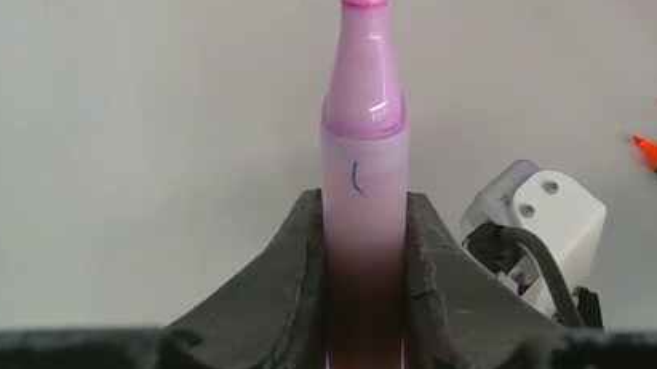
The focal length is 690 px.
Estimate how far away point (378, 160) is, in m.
0.111
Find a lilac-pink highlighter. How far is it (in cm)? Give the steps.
Location: (365, 138)
Opposite edges: (323, 218), (405, 218)
Apparent size = 405 - 323 = 82 px
True size ≈ 1.4 cm
Distance = focal length · true size / apparent size = 690 · 1.4 / 82 = 11.8 cm
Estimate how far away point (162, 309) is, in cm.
40.5
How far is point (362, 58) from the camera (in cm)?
10.8
